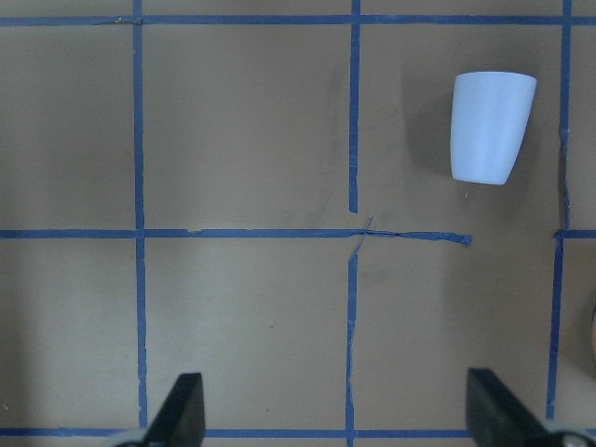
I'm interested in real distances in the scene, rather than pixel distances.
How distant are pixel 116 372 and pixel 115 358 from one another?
1.7 cm

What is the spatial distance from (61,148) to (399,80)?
391 millimetres

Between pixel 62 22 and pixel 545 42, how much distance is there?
544 millimetres

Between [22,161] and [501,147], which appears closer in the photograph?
[501,147]

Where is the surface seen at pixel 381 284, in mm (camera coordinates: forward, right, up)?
(507, 95, -71)

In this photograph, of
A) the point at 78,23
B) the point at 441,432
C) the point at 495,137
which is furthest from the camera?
the point at 441,432

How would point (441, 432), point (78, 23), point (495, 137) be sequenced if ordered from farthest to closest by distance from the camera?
1. point (441, 432)
2. point (78, 23)
3. point (495, 137)

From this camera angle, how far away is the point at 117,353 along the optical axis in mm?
512

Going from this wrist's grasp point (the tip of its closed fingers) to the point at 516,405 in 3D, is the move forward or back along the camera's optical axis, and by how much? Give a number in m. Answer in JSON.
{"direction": "back", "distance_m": 0.041}

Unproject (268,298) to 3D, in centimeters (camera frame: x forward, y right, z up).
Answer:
(50.8, -3.7, -8.8)

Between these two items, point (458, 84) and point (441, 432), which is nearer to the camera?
point (458, 84)

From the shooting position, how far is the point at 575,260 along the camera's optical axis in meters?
0.51

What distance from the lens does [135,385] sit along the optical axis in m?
0.52

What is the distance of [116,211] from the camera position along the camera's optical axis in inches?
19.59

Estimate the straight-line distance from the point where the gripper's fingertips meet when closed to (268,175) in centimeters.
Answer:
35.8

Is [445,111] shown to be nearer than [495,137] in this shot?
No

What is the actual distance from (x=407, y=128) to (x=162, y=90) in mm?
281

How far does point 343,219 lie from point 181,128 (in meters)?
0.21

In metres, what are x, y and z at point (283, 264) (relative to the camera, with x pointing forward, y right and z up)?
(0.505, -0.019, -0.048)

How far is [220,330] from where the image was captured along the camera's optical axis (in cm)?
51.1

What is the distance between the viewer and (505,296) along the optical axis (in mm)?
508

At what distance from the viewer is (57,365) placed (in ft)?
1.68

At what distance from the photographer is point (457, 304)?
0.51m

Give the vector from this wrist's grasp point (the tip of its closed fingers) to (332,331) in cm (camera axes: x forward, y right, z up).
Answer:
(35.1, 2.7, -7.0)

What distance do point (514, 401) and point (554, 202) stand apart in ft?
1.49

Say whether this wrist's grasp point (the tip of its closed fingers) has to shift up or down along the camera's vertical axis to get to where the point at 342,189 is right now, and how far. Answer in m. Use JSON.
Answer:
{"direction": "up", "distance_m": 0.097}

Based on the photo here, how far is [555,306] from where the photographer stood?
50.9 cm
